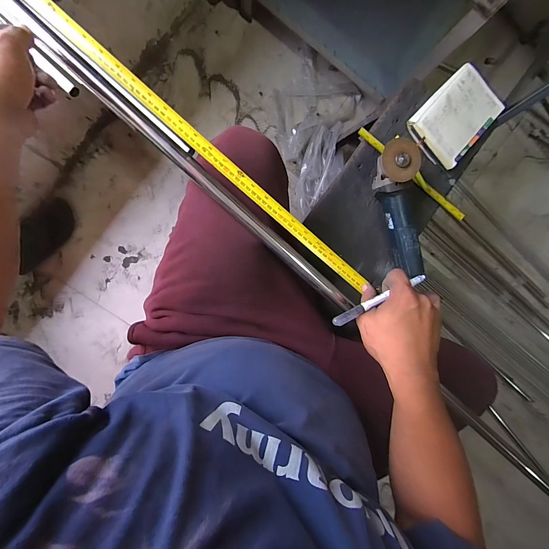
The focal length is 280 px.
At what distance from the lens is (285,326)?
1.521 feet

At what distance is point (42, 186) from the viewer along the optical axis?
34.98 inches

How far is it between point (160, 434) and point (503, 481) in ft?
4.969

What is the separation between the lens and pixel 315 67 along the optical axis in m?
1.029

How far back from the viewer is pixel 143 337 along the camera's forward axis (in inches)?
17.02

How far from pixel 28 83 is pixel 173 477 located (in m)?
0.431

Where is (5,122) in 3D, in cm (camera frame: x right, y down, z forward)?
(-28.9, -16.3, 30.3)

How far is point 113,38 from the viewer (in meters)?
0.775

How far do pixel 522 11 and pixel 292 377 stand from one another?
1600 millimetres

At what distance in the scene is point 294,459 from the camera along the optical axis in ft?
0.909

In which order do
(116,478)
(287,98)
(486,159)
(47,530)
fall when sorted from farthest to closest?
(486,159) > (287,98) > (116,478) > (47,530)

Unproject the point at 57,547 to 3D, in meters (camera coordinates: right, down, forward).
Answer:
(-0.114, 0.143, 0.148)

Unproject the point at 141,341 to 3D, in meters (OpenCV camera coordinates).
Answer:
(-0.203, 0.102, 0.432)

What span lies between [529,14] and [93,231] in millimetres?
1758

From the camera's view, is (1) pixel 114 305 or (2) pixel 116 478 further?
(1) pixel 114 305

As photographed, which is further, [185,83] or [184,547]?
[185,83]

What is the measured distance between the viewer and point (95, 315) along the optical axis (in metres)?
1.002

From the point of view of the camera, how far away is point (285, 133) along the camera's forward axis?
1031 mm

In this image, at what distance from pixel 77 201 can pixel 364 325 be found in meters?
1.033

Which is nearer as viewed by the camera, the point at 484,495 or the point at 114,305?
the point at 114,305

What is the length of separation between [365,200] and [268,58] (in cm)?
71.1

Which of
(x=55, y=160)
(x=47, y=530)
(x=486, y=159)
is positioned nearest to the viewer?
(x=47, y=530)

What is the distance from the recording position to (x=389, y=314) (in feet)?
1.148
